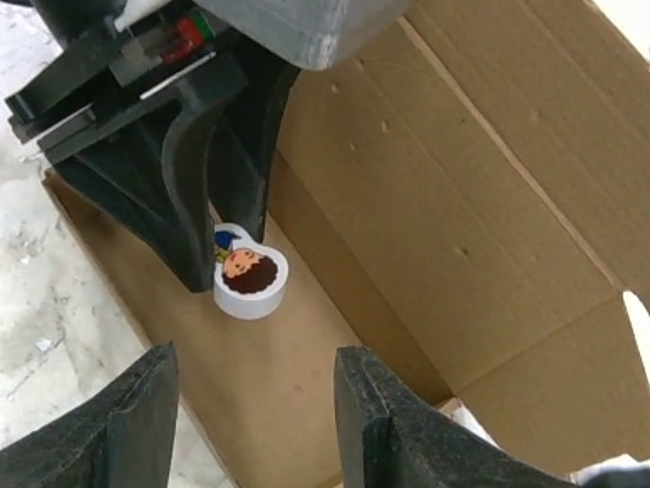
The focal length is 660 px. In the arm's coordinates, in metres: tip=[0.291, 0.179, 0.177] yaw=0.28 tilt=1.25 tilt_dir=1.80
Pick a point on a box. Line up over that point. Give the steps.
Box: at (496, 173)
Going straight down, the gripper lands at: (219, 444)
Error right in the picture ~ 0.083 m
Error up in the picture ~ 0.072 m
Picture right, in the arm's axes = (cos(yaw), sin(yaw)) = (cos(0.28), sin(0.28)) = (0.961, 0.276)
Picture up, in the arm's axes = (-sin(yaw), cos(yaw)) = (-0.276, 0.961)
Move = error right * picture right + error up * picture up = 0.083 * (0.961, 0.276) + 0.072 * (-0.276, 0.961) = (0.060, 0.092) m
Goal = tip + move = (0.291, 0.179) + (0.060, 0.092) = (0.351, 0.271) m
Distance to move = sqrt(0.060**2 + 0.092**2) = 0.110 m
Lined up before the move (within 0.02 m)? 0.110 >= 0.02, so no
